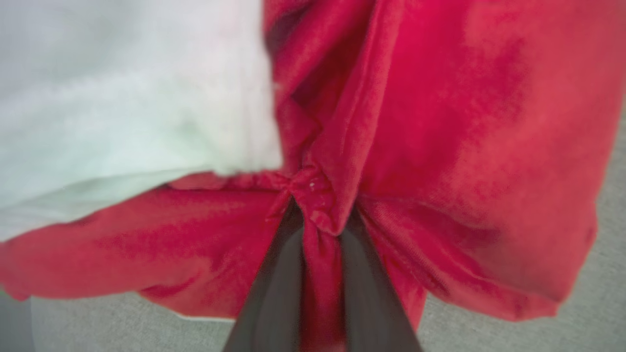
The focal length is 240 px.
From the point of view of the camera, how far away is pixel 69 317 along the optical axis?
0.12 metres

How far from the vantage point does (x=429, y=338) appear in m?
0.10

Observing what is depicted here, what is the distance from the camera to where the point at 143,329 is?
114 millimetres

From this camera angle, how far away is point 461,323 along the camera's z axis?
0.10 m

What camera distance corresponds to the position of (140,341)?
0.379 ft

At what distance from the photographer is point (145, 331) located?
0.11 meters

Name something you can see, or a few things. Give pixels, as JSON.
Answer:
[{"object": "garment", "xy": [464, 147]}]

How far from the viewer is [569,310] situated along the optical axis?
0.10 meters
